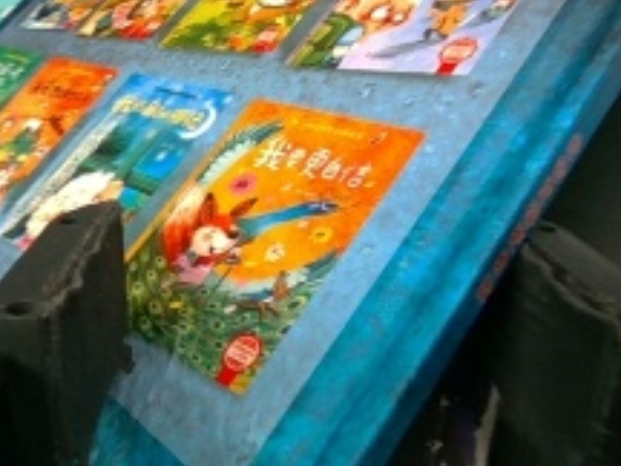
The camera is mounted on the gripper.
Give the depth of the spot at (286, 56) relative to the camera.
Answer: 13.4 centimetres.
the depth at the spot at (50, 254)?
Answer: 8.0 centimetres.
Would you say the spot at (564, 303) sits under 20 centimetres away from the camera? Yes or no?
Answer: Yes.
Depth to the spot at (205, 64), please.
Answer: 15.1 centimetres.
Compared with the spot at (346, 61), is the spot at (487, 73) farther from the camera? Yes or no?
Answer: No.
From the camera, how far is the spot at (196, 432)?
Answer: 8.1 centimetres.
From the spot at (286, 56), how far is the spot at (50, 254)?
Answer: 7.3 centimetres.
